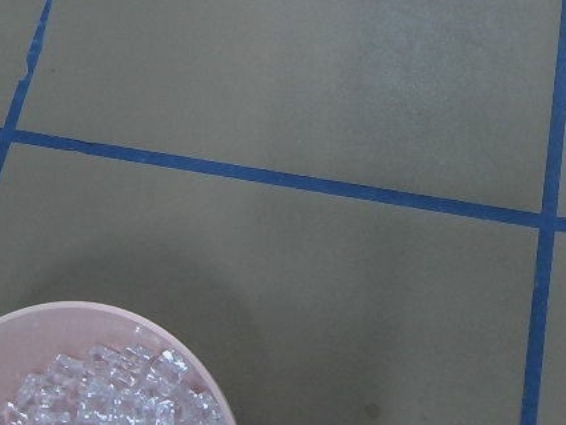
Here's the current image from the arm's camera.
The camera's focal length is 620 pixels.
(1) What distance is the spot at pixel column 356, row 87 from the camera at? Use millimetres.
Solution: 453 millimetres
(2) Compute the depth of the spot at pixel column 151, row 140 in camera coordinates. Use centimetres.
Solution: 46.5 centimetres
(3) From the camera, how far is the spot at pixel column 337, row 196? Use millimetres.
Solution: 439 millimetres
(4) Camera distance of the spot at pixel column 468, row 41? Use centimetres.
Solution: 45.0 centimetres
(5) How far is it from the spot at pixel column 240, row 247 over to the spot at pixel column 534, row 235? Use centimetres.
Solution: 20.2 centimetres
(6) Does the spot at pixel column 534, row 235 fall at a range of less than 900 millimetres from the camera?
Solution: Yes
